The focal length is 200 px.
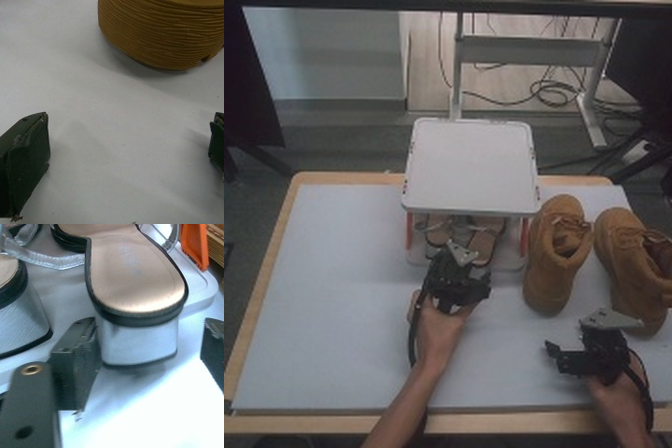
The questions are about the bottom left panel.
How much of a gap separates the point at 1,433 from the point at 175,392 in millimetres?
106

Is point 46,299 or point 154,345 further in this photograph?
point 46,299

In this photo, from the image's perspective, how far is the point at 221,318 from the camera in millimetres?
164

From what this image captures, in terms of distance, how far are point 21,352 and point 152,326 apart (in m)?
0.093

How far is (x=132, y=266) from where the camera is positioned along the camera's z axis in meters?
0.112

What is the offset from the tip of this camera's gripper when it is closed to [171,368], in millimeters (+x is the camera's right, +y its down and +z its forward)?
(18, 17, 30)

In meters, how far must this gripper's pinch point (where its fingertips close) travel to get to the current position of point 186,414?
0.050

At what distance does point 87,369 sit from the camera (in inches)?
3.38

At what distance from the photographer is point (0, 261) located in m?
0.119

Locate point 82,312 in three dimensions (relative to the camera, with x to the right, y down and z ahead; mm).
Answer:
(-22, -18, 161)

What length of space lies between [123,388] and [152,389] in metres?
0.019

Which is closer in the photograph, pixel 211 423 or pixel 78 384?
pixel 78 384

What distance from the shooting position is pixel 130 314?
0.302 feet

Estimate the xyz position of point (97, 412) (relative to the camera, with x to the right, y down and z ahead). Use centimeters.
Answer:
(-0.9, 4.7, 12.7)

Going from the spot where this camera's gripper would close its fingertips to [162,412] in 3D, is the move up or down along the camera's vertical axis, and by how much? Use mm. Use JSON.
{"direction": "down", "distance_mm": 42}

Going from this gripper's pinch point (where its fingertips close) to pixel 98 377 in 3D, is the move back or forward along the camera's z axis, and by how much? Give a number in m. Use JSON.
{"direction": "forward", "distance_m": 0.029}

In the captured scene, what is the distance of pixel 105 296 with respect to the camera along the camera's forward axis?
98 millimetres

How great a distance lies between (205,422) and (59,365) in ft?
0.325

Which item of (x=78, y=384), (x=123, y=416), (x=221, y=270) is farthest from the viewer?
(x=221, y=270)

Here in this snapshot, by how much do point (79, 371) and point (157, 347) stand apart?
0.148 ft

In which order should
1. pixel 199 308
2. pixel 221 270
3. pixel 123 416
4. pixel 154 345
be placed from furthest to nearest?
pixel 221 270
pixel 199 308
pixel 123 416
pixel 154 345

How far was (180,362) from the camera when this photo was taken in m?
0.143

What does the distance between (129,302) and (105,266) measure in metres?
0.032

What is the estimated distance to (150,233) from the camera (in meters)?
0.222

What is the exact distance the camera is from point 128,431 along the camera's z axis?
0.392 ft

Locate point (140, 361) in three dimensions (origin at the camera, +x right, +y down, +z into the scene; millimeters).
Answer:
(16, 14, 110)
